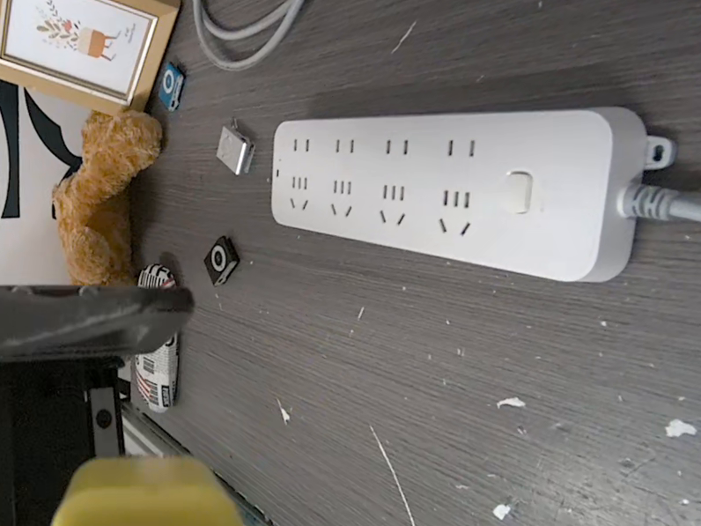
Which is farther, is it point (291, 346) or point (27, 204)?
point (27, 204)

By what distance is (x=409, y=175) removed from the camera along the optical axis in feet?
1.222

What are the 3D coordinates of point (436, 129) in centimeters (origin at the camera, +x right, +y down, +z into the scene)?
(4.2, -6.9, 36.0)

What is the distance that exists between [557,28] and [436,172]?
0.084 meters

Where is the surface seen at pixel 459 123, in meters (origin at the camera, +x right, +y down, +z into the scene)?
(0.052, -0.070, 0.350)

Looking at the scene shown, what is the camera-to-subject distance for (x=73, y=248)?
0.620m

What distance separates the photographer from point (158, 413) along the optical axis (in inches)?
27.80

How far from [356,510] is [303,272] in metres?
0.173

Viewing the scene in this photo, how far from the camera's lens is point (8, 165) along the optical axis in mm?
663

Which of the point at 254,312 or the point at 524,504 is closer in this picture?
the point at 524,504

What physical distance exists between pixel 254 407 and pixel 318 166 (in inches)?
9.40

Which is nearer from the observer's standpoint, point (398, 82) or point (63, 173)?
point (398, 82)

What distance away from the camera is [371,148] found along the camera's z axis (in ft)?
1.286

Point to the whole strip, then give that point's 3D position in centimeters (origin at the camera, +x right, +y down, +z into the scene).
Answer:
(446, 202), at (4.7, -3.1, 36.0)

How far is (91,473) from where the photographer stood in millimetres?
85

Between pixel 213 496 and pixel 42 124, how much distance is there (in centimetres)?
74.1

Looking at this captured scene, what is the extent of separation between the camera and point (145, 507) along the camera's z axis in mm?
79

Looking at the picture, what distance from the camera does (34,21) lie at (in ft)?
1.810
